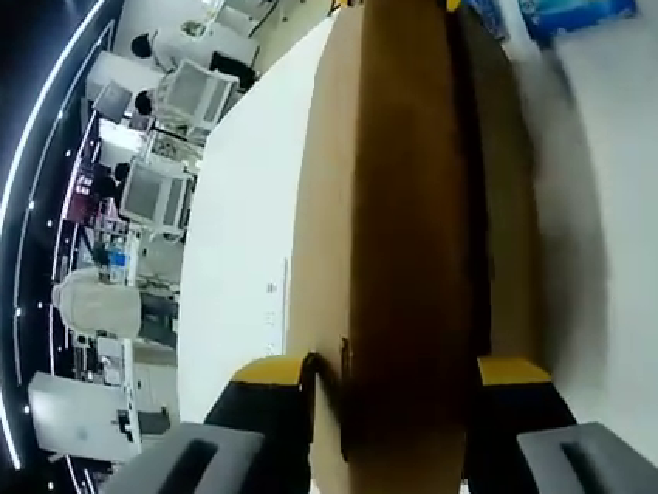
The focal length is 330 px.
Prompt: Tell me if the surface at (x=121, y=243) is farther away than the surface at (x=253, y=25).
Response: yes

Prompt: Can you tell how far the surface at (x=116, y=304) is from the camera? Give it in feet.
Response: Roughly 6.9 feet from the viewpoint.

Prompt: What is the distance between the camera and the surface at (x=621, y=404)? Give it in feet.
Response: About 0.4 feet from the camera.

